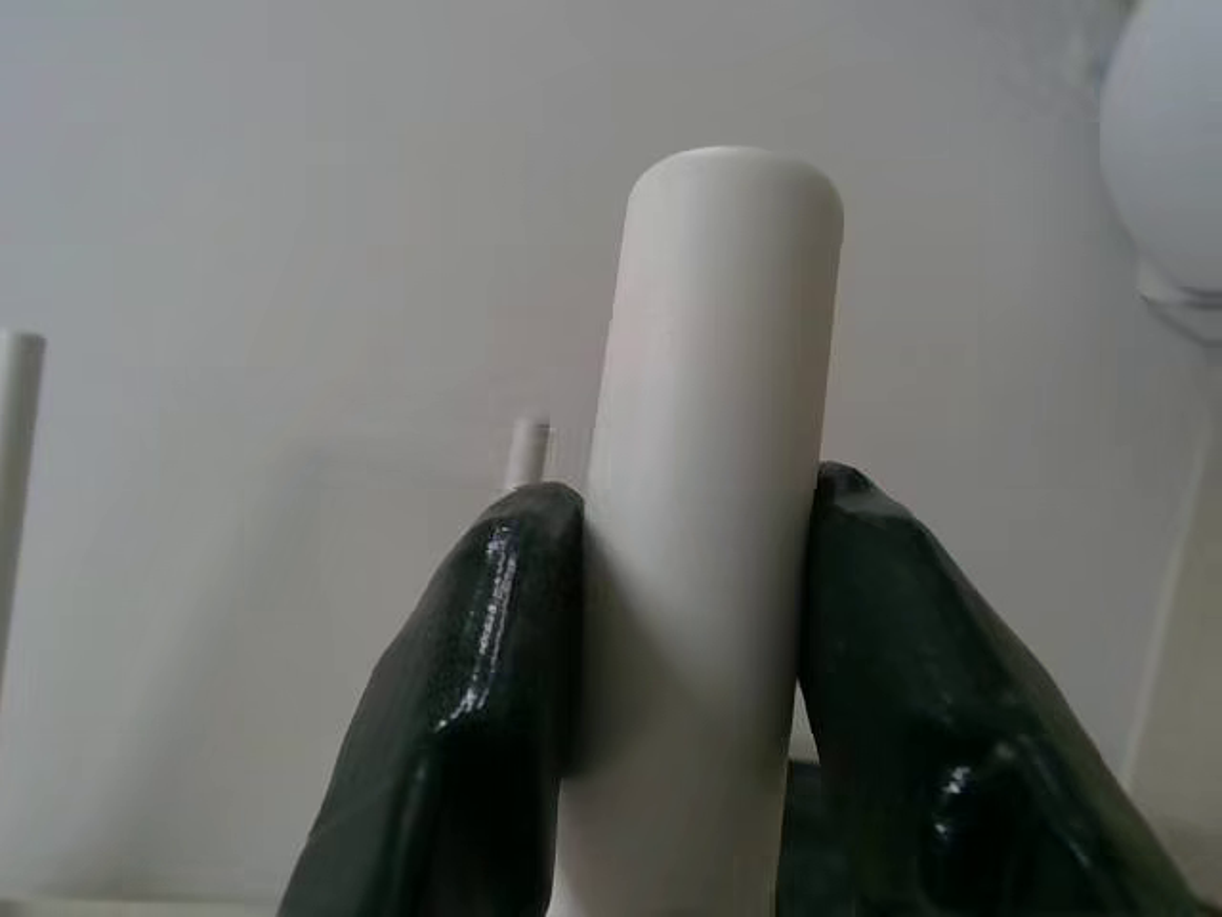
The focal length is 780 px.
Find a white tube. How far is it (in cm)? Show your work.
Pixel: (715, 373)
Edges: (589, 526), (802, 548)
Apparent size = sqrt((802 - 589)**2 + (548 - 526)**2) = 214 px
Actual size ~ 2.3 cm
Distance = focal length * actual size / apparent size = 780 * 2.3 / 214 = 8.4 cm
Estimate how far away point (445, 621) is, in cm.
6.6
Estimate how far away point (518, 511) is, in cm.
7.9
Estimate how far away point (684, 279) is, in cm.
8.8
